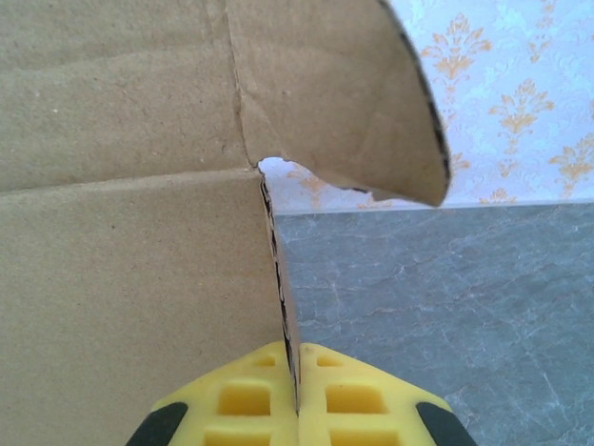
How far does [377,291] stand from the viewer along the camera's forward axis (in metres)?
0.341

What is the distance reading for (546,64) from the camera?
0.331 metres

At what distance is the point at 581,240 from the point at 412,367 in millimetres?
218

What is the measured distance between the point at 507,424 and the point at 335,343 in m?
0.130

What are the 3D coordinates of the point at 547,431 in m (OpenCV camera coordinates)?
(0.163, 0.135, 0.239)

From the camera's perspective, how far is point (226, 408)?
70mm

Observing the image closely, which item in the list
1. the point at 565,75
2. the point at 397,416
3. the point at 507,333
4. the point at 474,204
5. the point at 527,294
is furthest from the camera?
the point at 474,204

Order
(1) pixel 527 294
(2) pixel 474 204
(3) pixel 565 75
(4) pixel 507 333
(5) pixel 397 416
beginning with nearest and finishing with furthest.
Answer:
(5) pixel 397 416, (4) pixel 507 333, (1) pixel 527 294, (3) pixel 565 75, (2) pixel 474 204

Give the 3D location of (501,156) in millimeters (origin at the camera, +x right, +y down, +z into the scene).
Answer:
(220, -71, 395)

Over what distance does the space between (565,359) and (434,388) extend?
10.0 centimetres

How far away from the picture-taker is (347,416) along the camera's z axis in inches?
2.35

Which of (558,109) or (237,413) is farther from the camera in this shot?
(558,109)

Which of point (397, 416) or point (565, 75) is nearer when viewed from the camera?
point (397, 416)

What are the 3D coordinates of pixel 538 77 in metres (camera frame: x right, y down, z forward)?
(0.224, -0.135, 0.340)

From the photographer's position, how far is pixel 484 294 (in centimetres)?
32.1

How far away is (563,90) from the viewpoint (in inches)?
13.56

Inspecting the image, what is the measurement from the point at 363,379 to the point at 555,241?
1.216ft

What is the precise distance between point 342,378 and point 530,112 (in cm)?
39.0

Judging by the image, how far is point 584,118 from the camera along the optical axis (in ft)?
1.181

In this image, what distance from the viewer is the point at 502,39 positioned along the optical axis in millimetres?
322

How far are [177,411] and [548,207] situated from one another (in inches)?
17.35

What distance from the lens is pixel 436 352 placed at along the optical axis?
0.289 metres

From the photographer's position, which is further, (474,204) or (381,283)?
(474,204)
